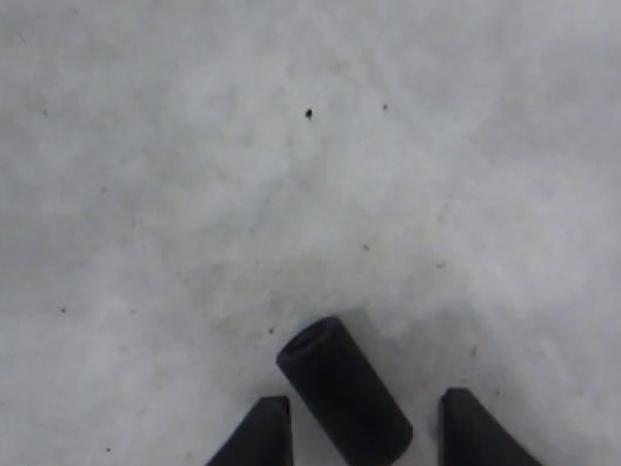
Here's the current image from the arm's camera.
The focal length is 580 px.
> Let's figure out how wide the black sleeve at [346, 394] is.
Around 17 mm.
